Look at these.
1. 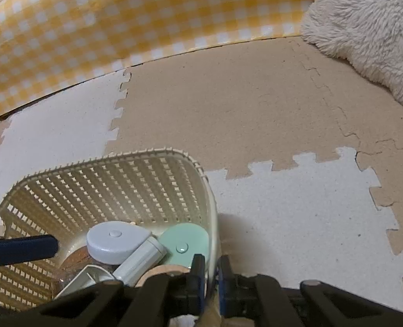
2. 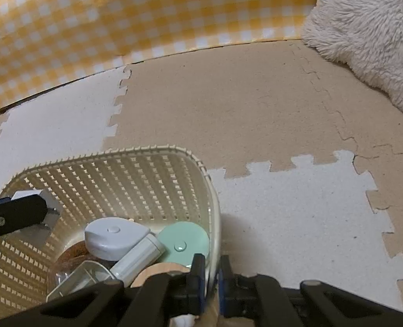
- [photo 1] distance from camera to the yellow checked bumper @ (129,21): 0.428 m.
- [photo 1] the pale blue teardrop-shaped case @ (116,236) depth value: 0.238 m.
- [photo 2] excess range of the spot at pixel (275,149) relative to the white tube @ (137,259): 0.096 m.
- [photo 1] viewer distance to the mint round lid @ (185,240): 0.240 m.
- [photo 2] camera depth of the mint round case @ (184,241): 0.229 m.
